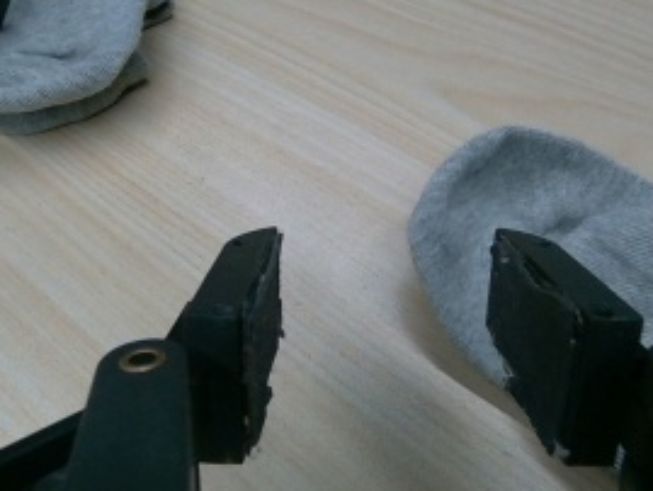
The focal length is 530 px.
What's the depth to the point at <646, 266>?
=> ~12.2 centimetres
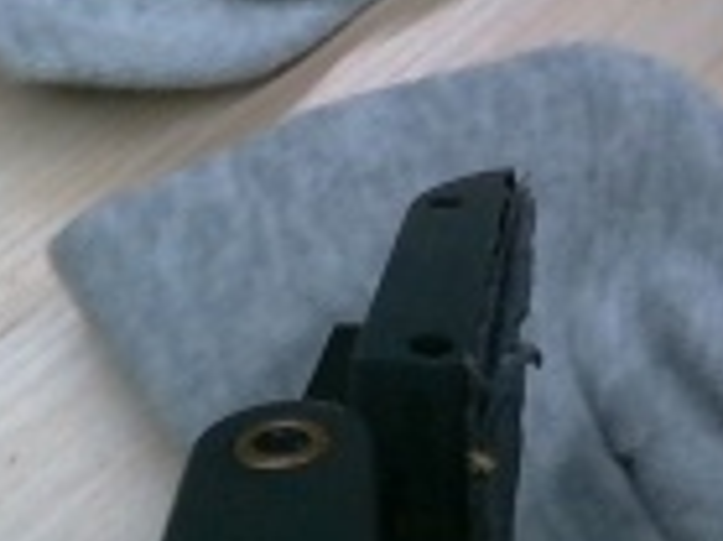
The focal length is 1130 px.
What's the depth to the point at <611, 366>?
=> ~13.1 centimetres
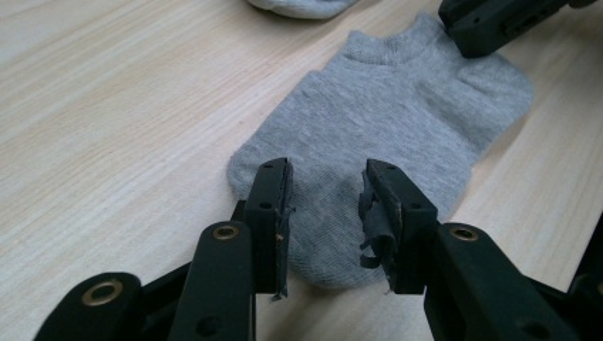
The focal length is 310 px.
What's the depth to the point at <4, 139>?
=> ~11.7 centimetres
